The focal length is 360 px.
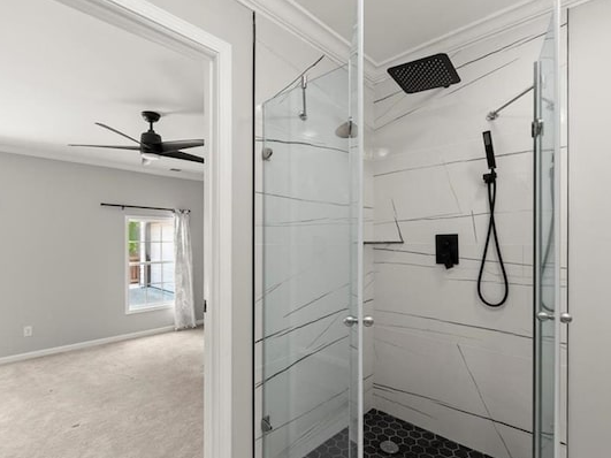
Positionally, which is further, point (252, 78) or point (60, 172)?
point (60, 172)

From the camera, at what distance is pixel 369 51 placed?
2.38 m

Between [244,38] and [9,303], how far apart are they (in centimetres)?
433

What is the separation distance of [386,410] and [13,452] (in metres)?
2.46

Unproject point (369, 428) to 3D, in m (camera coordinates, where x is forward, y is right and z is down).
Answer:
(2.35, 0.42, 1.31)

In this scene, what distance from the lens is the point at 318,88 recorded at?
1569 mm

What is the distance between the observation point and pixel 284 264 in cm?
172

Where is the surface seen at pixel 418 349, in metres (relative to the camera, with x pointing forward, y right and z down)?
(2.37, 0.74, 0.79)

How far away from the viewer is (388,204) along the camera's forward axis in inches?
99.9

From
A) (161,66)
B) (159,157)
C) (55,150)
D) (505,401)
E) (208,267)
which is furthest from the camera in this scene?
(55,150)

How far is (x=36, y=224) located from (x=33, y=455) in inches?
117

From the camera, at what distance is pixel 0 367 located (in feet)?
13.0

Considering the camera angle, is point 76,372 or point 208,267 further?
point 76,372

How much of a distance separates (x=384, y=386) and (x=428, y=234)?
1.12 metres

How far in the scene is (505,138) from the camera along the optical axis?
2.03 meters

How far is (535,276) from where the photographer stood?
161 cm

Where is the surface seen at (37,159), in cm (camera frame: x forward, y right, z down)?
(438, -327, -85)

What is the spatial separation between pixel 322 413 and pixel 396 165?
1.65 m

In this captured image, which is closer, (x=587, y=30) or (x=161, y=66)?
(x=587, y=30)

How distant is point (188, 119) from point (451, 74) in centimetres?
245

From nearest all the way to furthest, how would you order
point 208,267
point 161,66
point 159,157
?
point 208,267 < point 161,66 < point 159,157

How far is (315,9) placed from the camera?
1.92m

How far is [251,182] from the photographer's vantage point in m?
1.72
